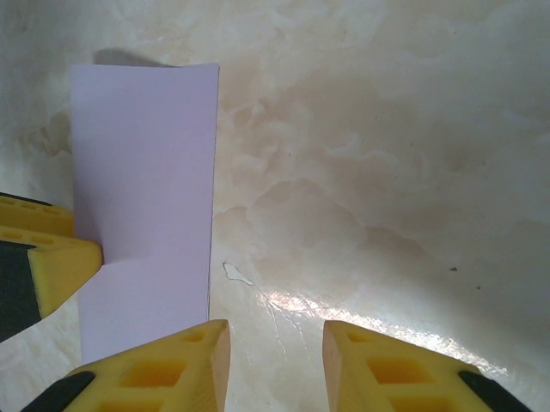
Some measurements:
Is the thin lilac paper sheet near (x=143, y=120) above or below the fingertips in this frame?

above

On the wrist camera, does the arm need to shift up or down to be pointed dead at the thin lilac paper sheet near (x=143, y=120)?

up

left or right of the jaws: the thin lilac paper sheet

left

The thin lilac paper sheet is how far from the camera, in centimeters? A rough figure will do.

roughly 16 cm

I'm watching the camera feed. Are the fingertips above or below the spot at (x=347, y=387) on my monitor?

above

